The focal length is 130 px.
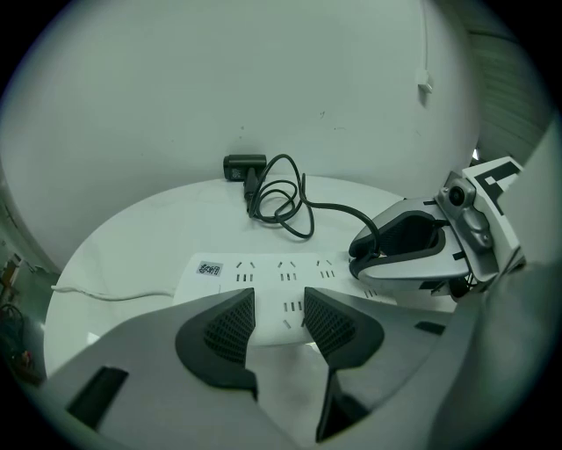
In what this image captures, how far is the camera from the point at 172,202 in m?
0.259

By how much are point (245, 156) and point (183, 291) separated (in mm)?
333

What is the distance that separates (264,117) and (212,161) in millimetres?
200

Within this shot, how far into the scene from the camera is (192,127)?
279 millimetres

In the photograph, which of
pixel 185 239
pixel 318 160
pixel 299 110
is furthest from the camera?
pixel 318 160

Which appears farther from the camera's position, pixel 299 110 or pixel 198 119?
pixel 299 110

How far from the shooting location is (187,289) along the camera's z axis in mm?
99

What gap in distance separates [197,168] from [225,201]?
0.202m

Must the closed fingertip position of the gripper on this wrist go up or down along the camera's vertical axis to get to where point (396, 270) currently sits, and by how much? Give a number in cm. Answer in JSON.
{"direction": "up", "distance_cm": 1.8}

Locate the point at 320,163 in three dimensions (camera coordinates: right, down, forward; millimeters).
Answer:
(138, -214, 434)

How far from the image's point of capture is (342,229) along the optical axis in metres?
0.233

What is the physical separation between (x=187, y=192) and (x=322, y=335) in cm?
38.8

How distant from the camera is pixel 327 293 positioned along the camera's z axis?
3.21 inches

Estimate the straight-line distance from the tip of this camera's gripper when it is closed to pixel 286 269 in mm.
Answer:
15

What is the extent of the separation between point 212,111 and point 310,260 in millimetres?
428

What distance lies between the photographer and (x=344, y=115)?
0.342m

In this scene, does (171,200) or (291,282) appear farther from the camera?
(171,200)

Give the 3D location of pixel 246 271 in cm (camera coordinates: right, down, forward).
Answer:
(-3.2, 4.3, 11.6)

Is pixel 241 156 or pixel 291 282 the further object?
pixel 241 156

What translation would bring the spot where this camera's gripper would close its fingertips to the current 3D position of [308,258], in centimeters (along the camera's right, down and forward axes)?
(1.9, -1.9, 1.7)

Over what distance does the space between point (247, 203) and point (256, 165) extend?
130 mm

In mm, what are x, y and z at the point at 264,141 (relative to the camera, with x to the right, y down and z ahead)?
(-48, -248, 354)

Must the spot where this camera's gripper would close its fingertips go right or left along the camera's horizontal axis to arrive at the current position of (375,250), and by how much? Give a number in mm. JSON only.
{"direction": "right", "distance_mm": 81}

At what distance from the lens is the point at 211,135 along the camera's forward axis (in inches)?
12.13

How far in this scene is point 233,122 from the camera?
30.2 centimetres

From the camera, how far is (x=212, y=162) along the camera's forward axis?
0.354 meters

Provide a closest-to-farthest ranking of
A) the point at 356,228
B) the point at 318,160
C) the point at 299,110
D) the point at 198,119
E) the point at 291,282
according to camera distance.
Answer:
1. the point at 291,282
2. the point at 356,228
3. the point at 198,119
4. the point at 299,110
5. the point at 318,160
